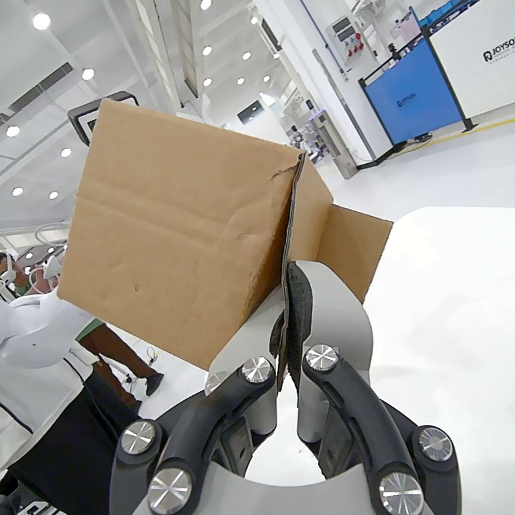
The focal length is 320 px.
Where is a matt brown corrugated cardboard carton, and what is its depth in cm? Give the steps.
Position in the image: (175, 232)
Edges: (192, 363), (253, 138)
Apparent size = √((253 - 192)² + (363 - 138)²) = 233 px
Real size ≈ 8.5 cm
Distance = focal length × real size / apparent size = 320 × 8.5 / 233 = 11.7 cm
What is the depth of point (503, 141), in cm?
245.9
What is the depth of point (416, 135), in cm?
387.4
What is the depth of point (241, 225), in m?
0.109
